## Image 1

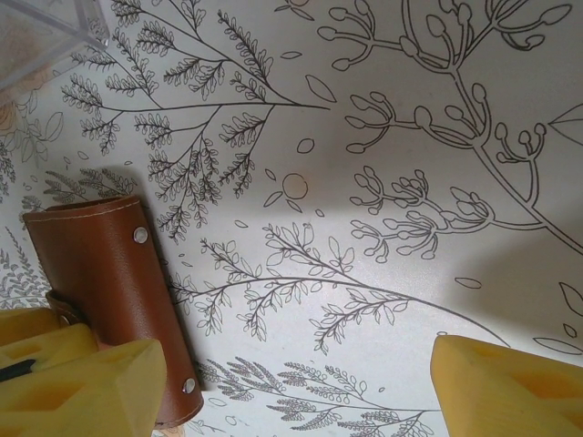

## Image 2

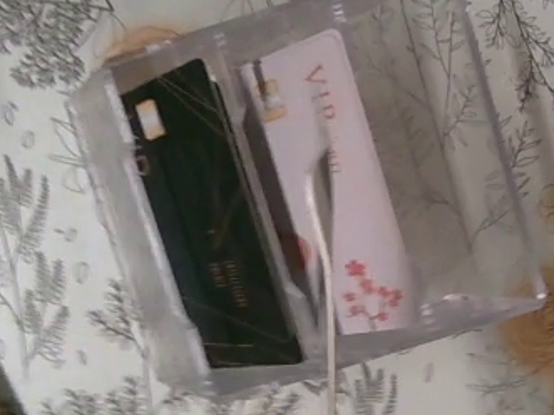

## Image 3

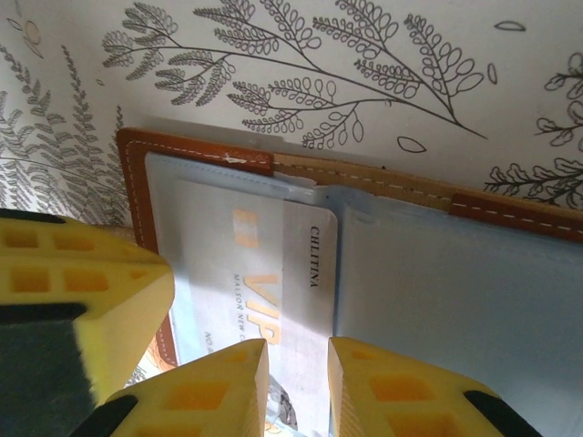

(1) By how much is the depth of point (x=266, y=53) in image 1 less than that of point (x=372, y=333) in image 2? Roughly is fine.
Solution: 87 mm.
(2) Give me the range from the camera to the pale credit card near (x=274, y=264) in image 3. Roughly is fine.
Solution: 103 mm.
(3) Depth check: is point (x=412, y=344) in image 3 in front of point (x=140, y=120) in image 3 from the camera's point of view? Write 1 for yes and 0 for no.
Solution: 1
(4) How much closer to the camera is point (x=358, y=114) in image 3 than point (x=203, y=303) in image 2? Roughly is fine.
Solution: 126 mm.
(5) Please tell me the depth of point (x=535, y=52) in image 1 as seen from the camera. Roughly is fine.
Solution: 78 mm.
